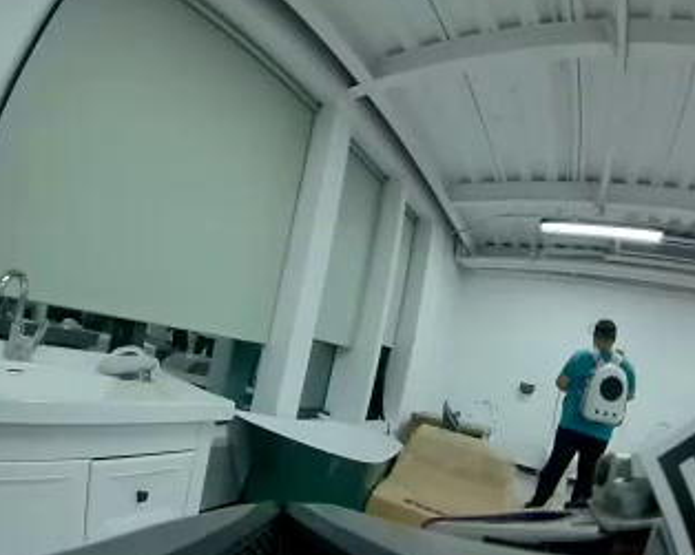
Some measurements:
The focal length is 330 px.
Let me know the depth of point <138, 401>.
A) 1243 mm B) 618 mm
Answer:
B)
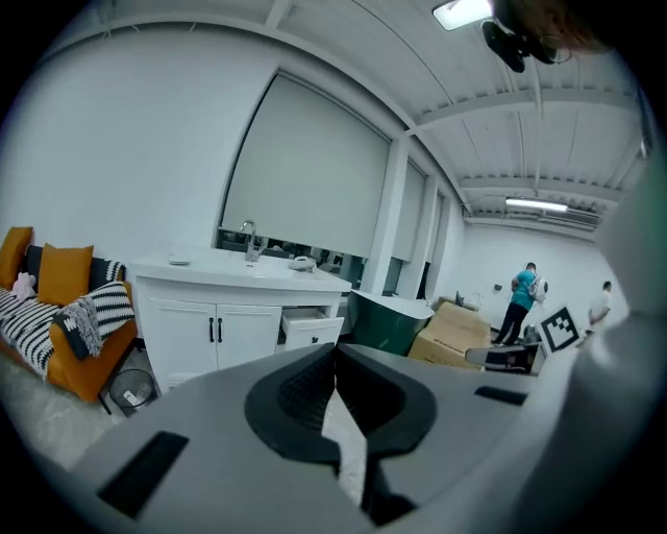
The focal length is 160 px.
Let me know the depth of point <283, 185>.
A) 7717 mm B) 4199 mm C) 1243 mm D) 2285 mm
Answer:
C)
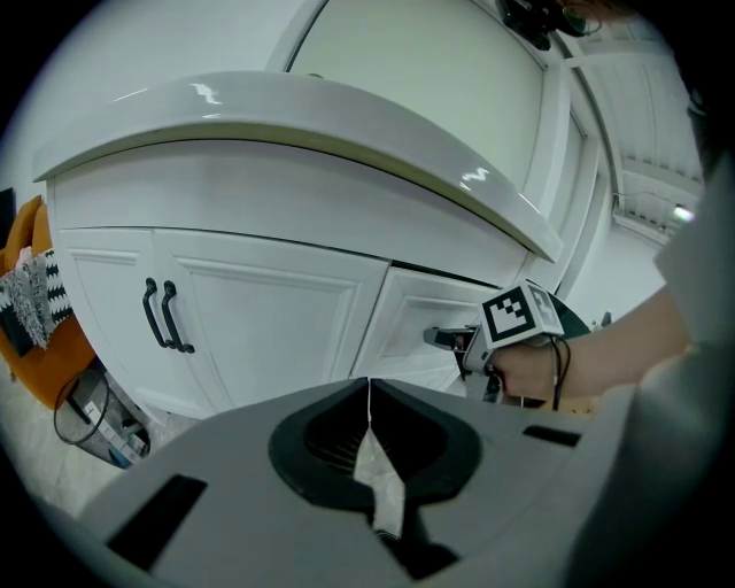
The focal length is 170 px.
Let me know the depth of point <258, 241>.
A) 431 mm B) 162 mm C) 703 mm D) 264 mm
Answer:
B)
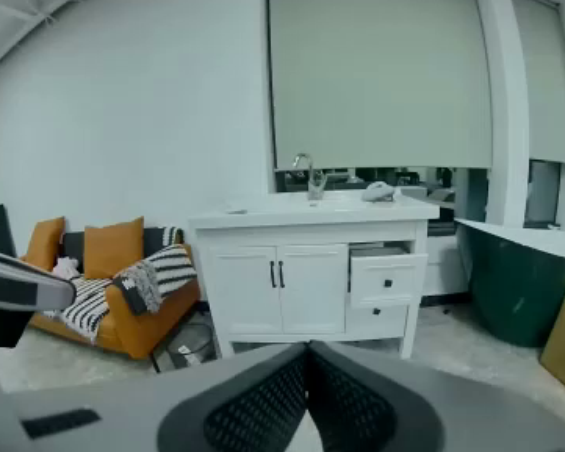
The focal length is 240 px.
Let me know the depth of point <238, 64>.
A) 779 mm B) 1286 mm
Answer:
B)
